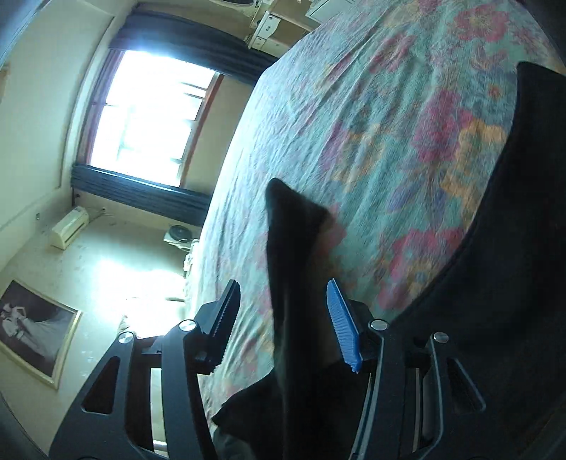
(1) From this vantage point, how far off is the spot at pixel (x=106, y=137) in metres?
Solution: The distance between the camera and the spot at pixel (x=106, y=137) comes out to 2.50 meters.
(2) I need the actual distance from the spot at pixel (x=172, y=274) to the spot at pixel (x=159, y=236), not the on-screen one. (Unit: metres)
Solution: The spot at pixel (x=172, y=274) and the spot at pixel (x=159, y=236) sit about 1.32 meters from each other.
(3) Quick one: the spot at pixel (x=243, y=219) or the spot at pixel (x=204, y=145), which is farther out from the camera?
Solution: Seen from the camera, of the spot at pixel (x=204, y=145) and the spot at pixel (x=243, y=219) the further one is the spot at pixel (x=204, y=145).
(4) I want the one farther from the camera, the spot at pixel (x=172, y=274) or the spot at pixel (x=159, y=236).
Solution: Between the spot at pixel (x=172, y=274) and the spot at pixel (x=159, y=236), the one lying at greater depth is the spot at pixel (x=159, y=236).
